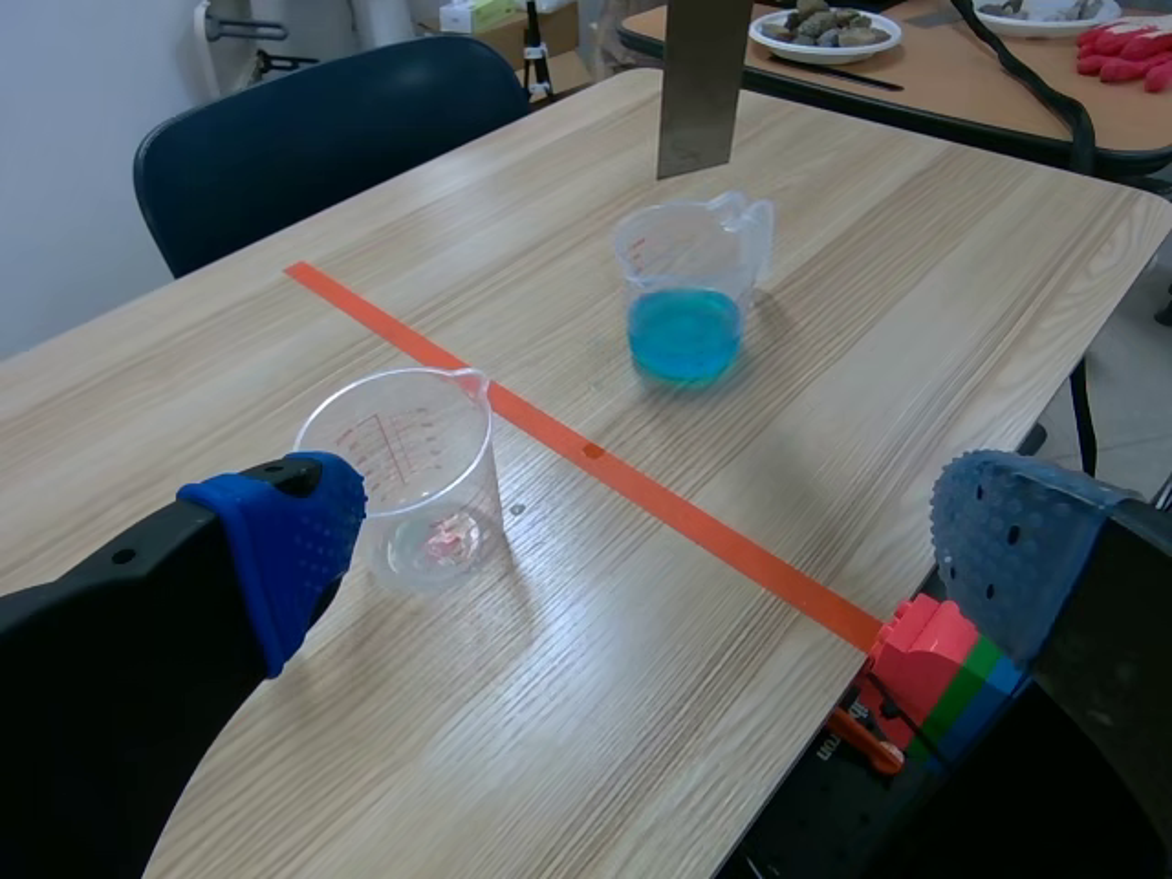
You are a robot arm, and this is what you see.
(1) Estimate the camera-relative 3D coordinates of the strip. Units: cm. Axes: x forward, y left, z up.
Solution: (37.5, -8.0, -5.4)
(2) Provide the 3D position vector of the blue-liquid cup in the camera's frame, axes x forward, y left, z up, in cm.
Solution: (48.4, -6.8, 13.2)
